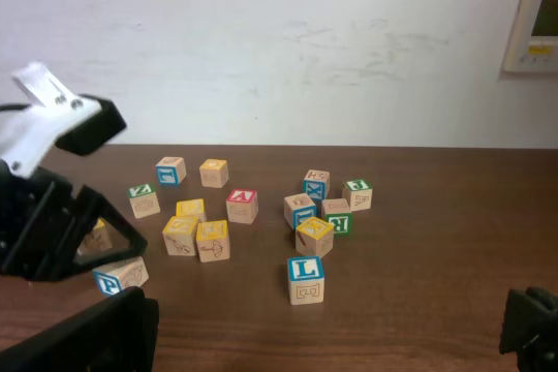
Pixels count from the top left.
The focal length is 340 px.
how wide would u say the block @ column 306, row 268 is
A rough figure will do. 31 mm
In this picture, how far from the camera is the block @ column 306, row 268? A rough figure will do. 304 mm
